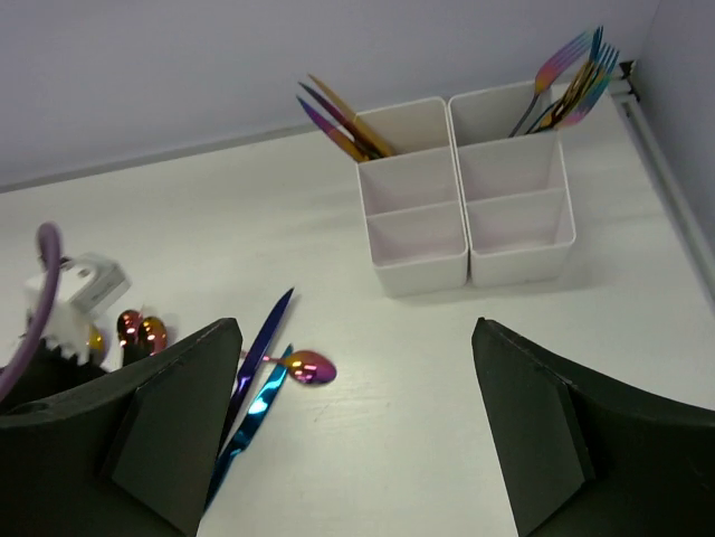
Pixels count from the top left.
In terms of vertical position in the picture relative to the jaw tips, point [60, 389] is further down.
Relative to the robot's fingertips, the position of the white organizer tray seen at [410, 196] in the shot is higher.
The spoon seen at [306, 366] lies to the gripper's left.
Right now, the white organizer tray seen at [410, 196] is 35.0 centimeters from the gripper tips.
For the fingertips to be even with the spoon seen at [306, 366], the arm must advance 14.0 centimeters.
